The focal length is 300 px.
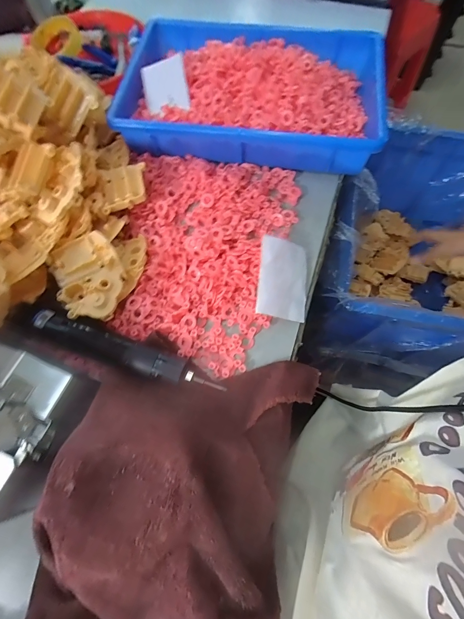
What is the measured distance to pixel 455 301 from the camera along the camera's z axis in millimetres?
651

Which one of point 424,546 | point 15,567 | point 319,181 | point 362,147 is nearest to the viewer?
point 424,546

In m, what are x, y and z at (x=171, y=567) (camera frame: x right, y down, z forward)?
(-0.048, 0.205, 0.237)

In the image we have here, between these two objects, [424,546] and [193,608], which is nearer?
[424,546]

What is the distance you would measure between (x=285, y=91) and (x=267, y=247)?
0.243 metres

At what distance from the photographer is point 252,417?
0.291 metres

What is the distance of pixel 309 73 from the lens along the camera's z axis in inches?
16.66

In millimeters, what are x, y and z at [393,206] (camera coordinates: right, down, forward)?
(411, -263, 756)

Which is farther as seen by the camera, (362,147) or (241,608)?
(362,147)

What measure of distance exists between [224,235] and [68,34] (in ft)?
1.738

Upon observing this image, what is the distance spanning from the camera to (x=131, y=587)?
0.231m

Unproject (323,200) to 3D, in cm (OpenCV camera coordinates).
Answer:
(13.0, -15.4, 42.2)

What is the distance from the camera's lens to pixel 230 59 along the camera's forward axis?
0.440 metres

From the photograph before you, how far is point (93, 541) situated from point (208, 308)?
0.758ft

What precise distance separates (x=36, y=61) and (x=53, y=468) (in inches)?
17.45

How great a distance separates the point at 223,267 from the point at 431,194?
0.608m

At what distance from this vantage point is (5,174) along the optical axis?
1.085 feet

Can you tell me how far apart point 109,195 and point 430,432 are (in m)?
0.430

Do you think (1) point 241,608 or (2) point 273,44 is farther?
(2) point 273,44

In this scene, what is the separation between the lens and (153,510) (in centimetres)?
24.0

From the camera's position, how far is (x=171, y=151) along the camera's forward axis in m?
0.429

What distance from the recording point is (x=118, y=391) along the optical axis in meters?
0.280

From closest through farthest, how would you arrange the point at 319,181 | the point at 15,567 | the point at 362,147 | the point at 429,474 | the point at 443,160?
the point at 429,474, the point at 15,567, the point at 362,147, the point at 319,181, the point at 443,160
